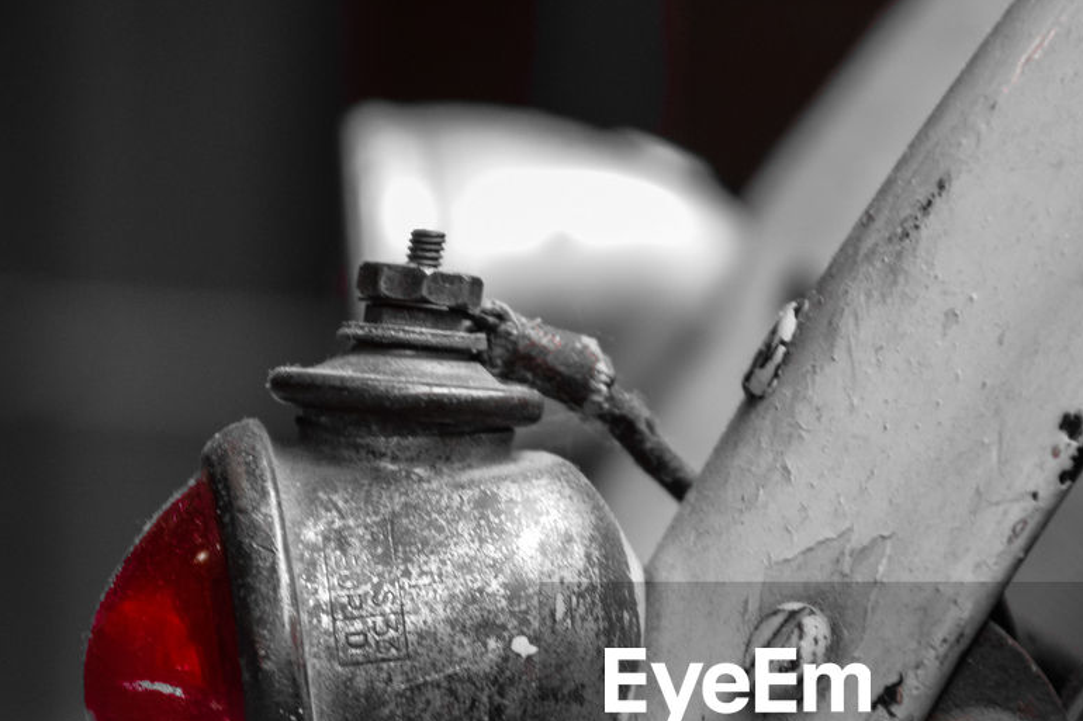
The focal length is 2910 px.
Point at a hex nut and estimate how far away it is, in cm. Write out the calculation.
Location: (417, 287)
Edge pixels: (356, 280), (481, 294)
Apparent size = sqrt((481 - 356)^2 + (294 - 280)^2) = 126 px
Real size ≈ 1.1 cm
Depth = focal length * real size / apparent size = 2910 * 1.1 / 126 = 25.4 cm
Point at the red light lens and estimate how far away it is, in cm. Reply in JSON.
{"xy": [177, 697], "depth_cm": 24.7}
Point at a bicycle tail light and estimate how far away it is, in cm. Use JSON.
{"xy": [364, 630], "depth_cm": 24.1}
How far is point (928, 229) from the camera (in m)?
0.256
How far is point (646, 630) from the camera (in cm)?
26.0
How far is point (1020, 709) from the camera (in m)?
0.254
